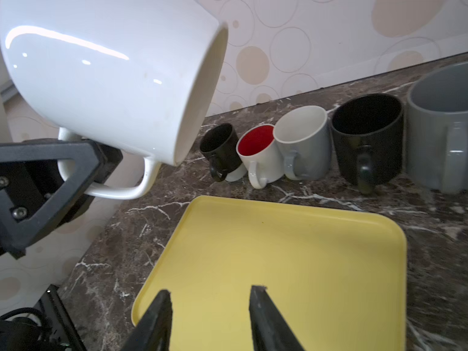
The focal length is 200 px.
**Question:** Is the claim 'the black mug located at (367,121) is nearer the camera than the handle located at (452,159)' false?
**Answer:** yes

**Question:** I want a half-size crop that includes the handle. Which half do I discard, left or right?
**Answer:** left

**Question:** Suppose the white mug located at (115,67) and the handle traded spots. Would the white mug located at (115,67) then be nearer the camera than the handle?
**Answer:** no

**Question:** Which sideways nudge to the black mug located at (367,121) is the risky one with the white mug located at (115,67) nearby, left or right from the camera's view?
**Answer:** left

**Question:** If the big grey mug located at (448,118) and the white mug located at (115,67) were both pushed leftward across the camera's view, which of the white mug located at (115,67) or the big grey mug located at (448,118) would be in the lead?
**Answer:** the white mug

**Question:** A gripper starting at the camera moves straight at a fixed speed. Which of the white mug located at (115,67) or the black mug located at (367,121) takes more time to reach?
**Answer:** the black mug

